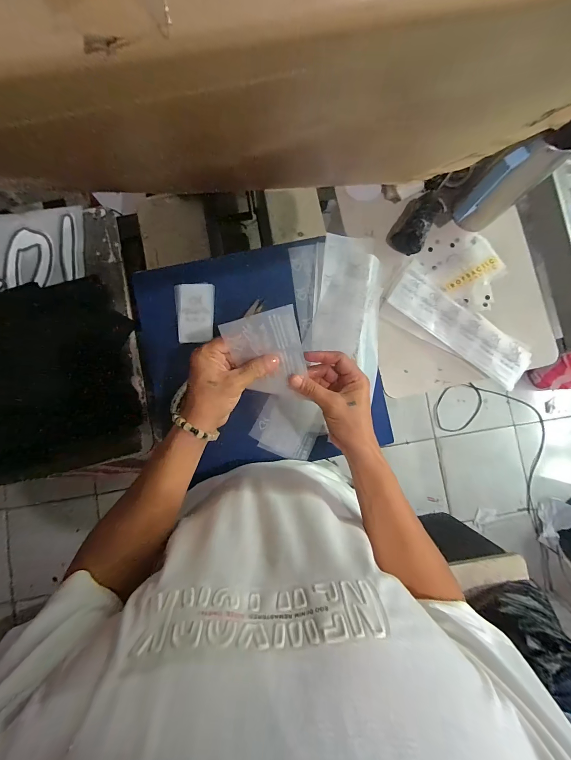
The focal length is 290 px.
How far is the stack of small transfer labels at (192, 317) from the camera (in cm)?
49.6
